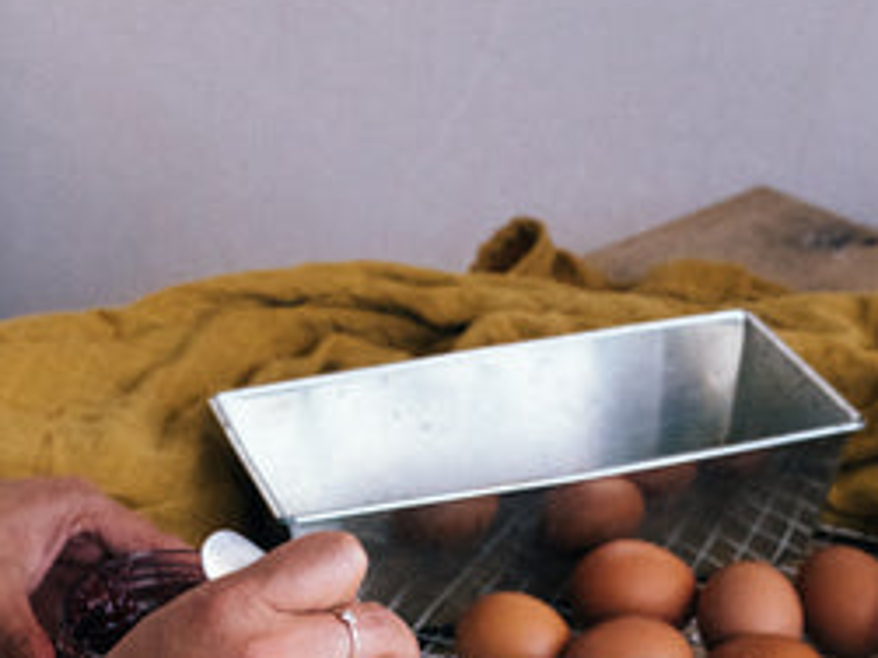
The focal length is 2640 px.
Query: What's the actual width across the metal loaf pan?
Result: Approximately 9.6 cm
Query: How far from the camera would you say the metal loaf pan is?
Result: Approximately 103.4 cm
